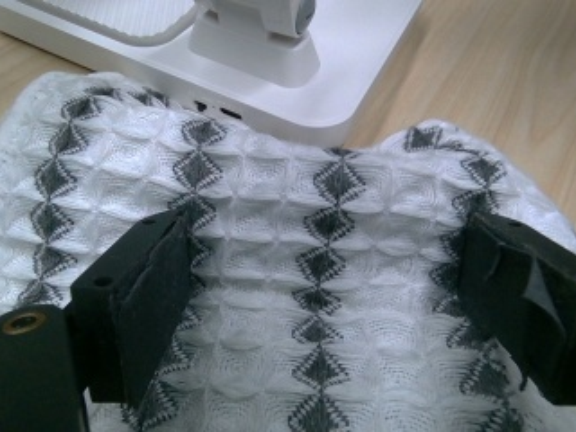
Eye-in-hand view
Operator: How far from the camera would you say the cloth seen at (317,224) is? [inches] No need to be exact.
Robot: Around 4in.
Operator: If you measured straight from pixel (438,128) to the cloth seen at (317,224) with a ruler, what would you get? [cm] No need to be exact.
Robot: 4cm
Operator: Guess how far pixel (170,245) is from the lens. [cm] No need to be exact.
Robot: Close to 8cm.
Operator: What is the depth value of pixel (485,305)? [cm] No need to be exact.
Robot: It's about 8cm away.
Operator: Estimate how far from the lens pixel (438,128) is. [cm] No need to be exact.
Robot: That's 10cm.
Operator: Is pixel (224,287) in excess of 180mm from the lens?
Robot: no
